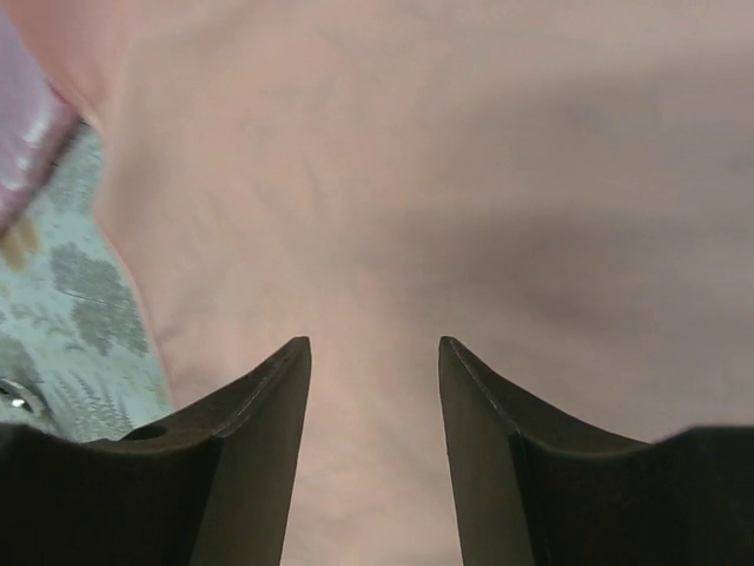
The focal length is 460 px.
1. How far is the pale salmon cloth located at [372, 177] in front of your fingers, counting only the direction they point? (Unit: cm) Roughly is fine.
8 cm.
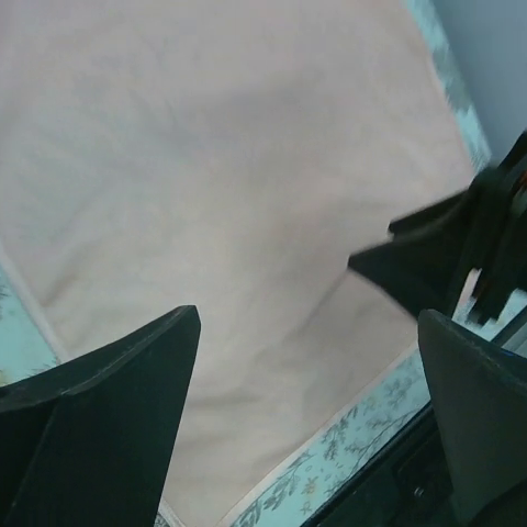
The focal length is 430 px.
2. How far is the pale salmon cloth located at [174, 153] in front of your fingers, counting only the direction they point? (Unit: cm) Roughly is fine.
21 cm.
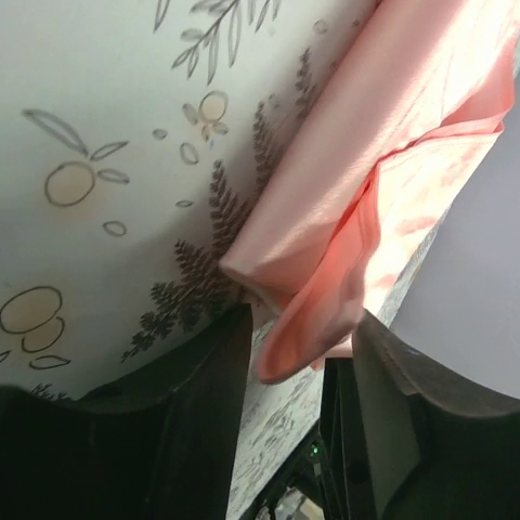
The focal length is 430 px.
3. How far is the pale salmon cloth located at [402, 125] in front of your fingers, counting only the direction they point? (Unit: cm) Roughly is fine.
3 cm.
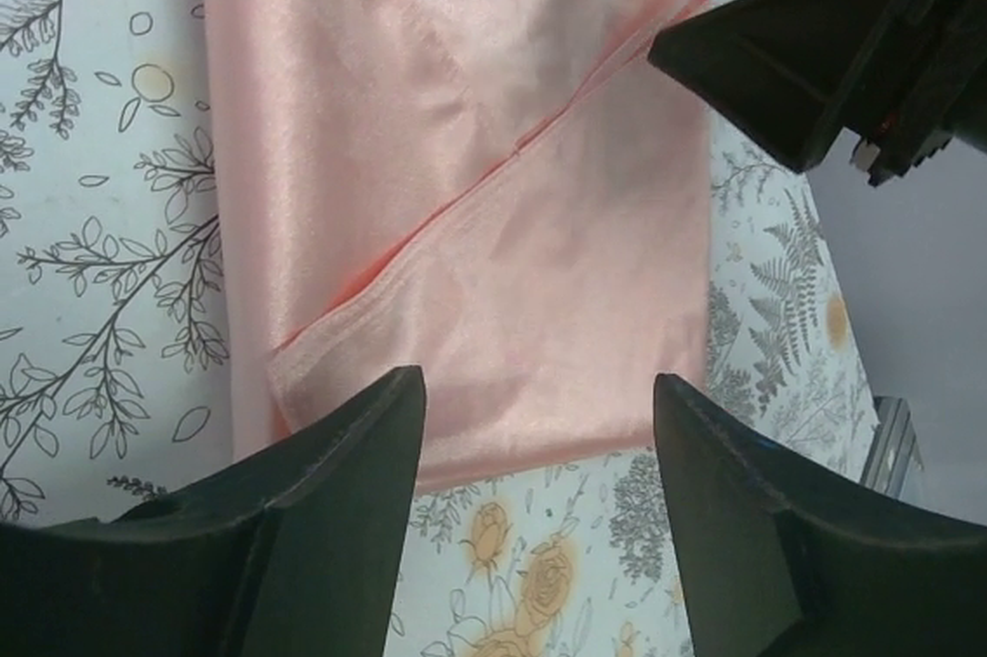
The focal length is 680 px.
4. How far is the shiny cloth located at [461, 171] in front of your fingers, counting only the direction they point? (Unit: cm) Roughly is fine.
10 cm.
